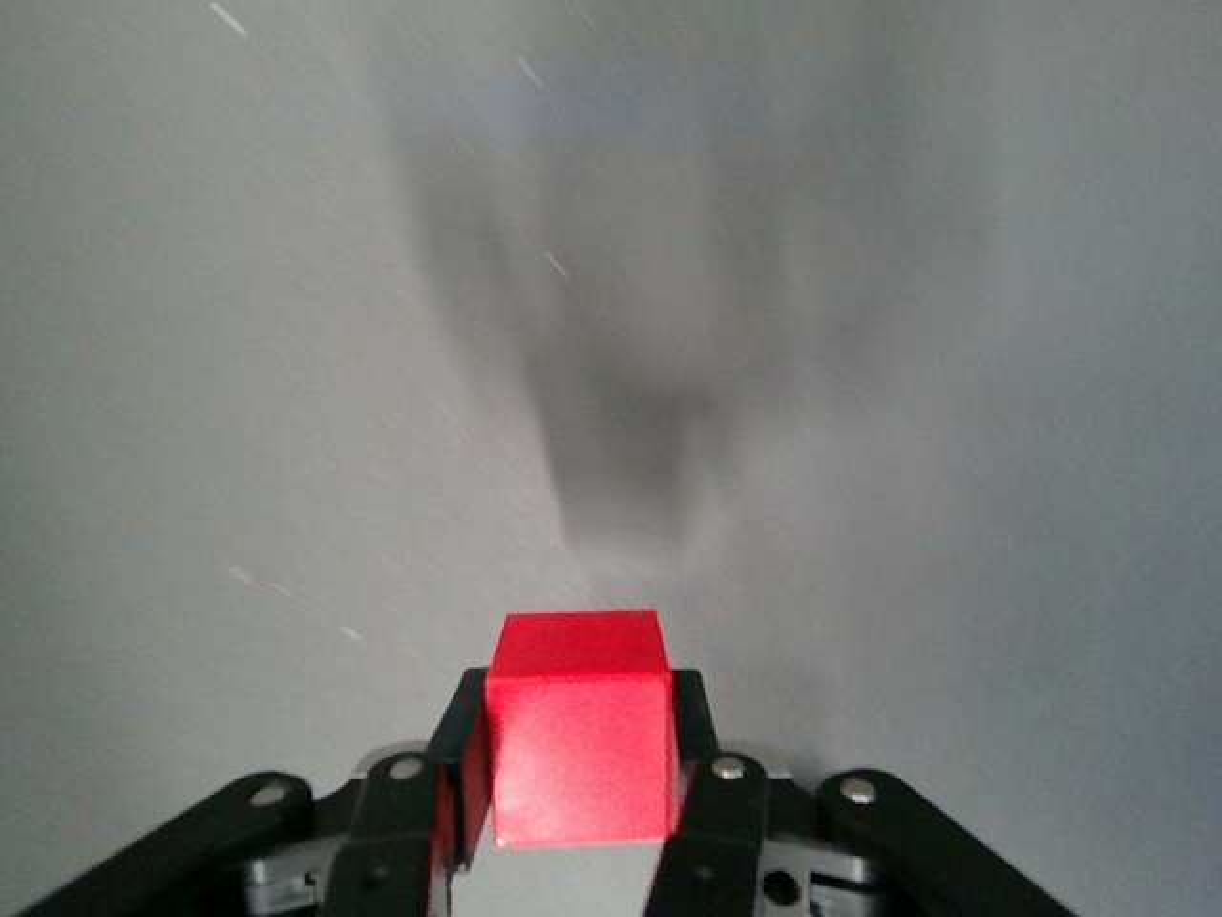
Edge to edge, the red cube spans 33mm.
